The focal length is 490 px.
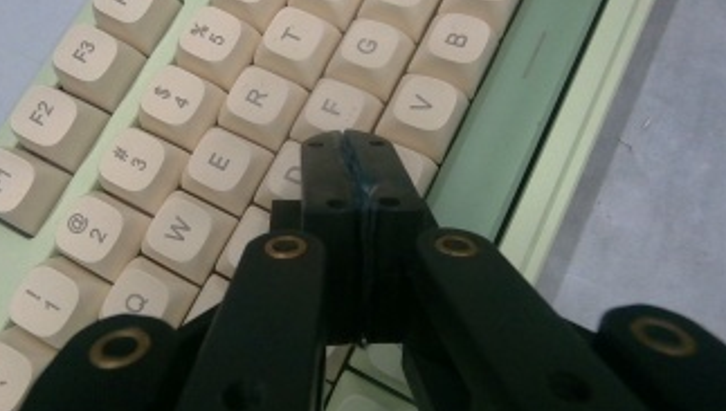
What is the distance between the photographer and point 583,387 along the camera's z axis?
56mm

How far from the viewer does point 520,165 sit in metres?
0.112

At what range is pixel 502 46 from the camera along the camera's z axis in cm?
12.6

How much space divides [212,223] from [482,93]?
71 mm

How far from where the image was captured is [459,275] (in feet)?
0.238

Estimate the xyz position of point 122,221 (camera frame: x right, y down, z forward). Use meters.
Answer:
(-0.056, 0.004, 0.109)

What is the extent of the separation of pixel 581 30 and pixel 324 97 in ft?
0.215

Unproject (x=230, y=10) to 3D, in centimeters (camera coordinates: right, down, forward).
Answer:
(-3.5, -5.2, 12.5)

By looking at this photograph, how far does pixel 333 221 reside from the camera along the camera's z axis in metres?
0.081

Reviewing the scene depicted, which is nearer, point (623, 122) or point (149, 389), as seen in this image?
point (149, 389)

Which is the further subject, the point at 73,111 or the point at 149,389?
the point at 73,111

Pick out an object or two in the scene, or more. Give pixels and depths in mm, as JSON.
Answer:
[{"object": "keyboard", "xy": [313, 81], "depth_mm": 123}]

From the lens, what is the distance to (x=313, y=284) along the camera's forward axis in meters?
0.068

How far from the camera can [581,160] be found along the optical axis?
0.120 metres

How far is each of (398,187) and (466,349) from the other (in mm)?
33

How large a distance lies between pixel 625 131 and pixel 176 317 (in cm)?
12.8

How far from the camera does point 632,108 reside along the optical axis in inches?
5.61

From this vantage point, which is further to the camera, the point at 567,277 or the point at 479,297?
the point at 567,277
